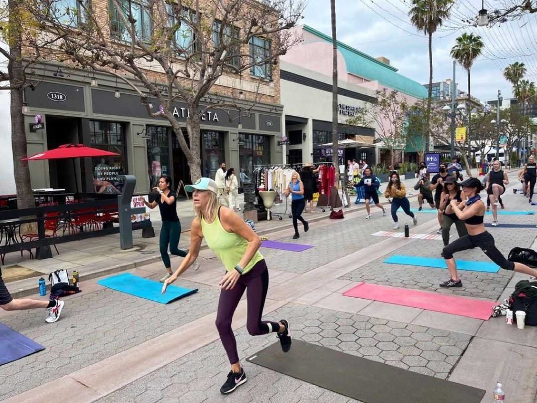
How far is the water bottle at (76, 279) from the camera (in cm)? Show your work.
Edges: (76, 270), (76, 286)
Real size across the view ≈ 27.4 cm
Size in pixels = 286 − 270 = 16 px
Focal length ≈ 400 px
Distance from the camera = focal length × real size ÷ size in pixels = 400 × 27.4 ÷ 16 = 685.0 cm
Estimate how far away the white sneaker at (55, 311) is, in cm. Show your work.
Edges: (58, 299), (49, 323)
Real size across the view ≈ 33.4 cm
Size in pixels = √((58 − 49)² + (323 − 299)²) = 26 px
Distance from the camera = focal length × real size ÷ size in pixels = 400 × 33.4 ÷ 26 = 513.8 cm
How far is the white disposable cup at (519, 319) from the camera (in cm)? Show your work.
Edges: (520, 310), (519, 329)
Real size across the view ≈ 20.1 cm
Size in pixels = √((520 − 519)² + (329 − 310)²) = 19 px
Distance from the camera = focal length × real size ÷ size in pixels = 400 × 20.1 ÷ 19 = 423.2 cm
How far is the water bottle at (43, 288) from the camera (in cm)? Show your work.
Edges: (42, 277), (43, 296)
Real size across the view ≈ 31.1 cm
Size in pixels = √((43 − 42)² + (296 − 277)²) = 19 px
Distance from the camera = focal length × real size ÷ size in pixels = 400 × 31.1 ÷ 19 = 654.7 cm
